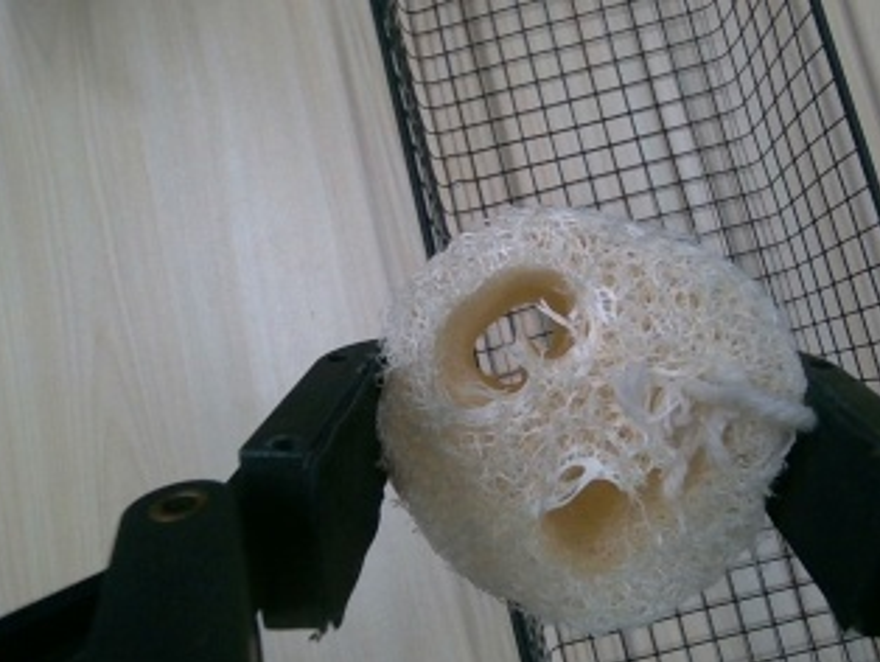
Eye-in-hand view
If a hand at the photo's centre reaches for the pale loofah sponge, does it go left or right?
right
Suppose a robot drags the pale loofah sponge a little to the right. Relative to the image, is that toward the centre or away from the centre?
away from the centre
